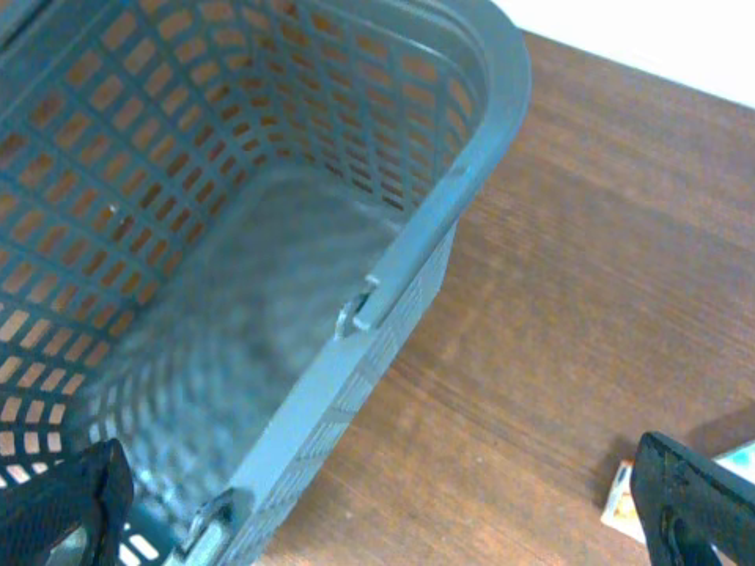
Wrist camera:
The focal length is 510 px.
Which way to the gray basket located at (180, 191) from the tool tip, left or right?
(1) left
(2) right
1
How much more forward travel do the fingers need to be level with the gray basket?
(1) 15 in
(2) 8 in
1
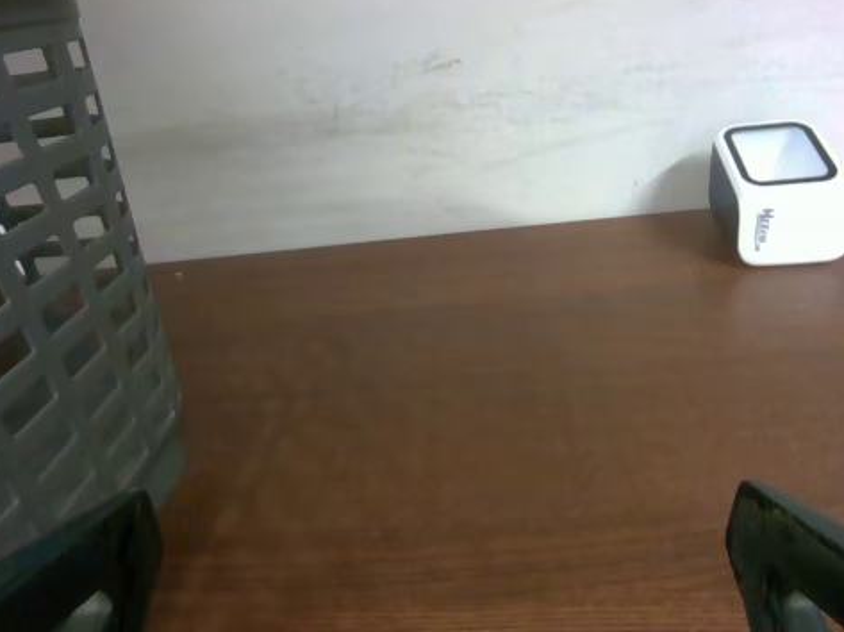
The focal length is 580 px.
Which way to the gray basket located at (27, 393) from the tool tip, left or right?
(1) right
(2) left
2
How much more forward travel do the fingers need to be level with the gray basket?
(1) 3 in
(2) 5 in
2
